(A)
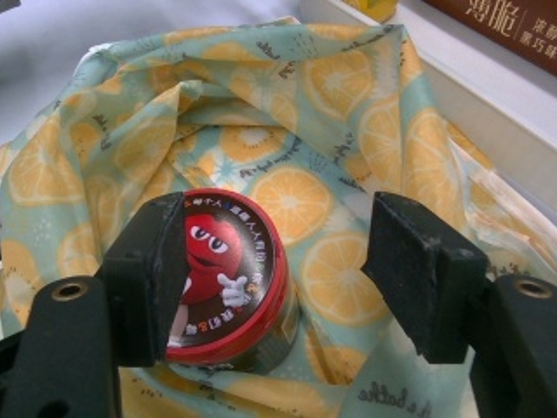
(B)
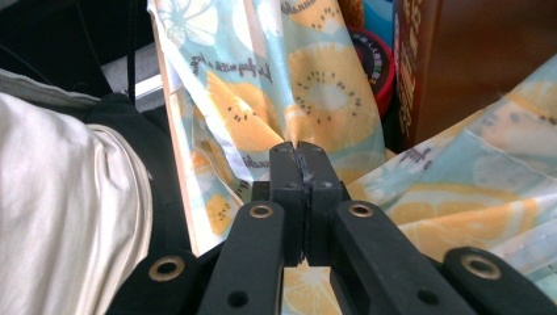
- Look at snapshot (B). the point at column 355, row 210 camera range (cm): 7.4
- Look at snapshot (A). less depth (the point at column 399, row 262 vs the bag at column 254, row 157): point at column 399, row 262
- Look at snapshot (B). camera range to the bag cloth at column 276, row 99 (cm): 10.9
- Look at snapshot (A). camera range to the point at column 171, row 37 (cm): 23.7
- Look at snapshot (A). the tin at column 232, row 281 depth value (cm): 12.8
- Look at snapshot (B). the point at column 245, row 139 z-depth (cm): 11.6
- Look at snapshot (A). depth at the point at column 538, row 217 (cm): 15.8
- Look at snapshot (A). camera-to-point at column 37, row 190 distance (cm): 15.7
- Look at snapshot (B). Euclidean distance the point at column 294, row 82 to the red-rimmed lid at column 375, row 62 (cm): 4.0
